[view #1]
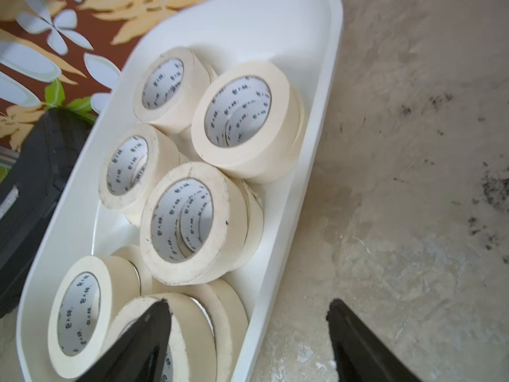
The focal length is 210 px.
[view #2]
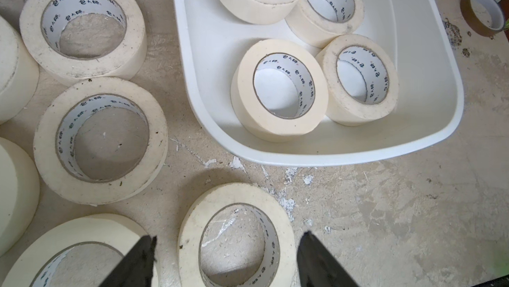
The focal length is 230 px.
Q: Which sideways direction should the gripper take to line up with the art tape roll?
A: left
